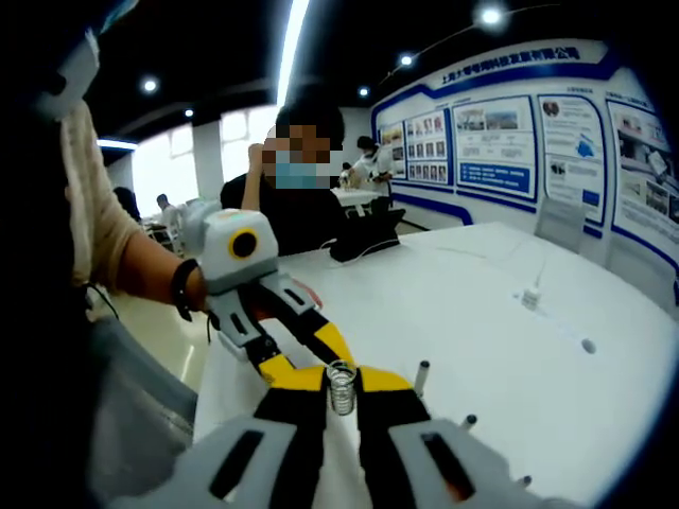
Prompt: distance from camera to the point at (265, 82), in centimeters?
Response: It's 289.8 centimeters away.

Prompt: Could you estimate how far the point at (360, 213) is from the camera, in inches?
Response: The point at (360, 213) sits about 83.4 inches away.

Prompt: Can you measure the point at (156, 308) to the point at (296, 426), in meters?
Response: Approximately 2.917 meters.

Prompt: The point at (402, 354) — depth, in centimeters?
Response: 28.5 centimeters.

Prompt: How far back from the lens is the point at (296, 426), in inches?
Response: That's 2.1 inches.

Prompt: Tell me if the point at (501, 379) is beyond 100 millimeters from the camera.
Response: yes

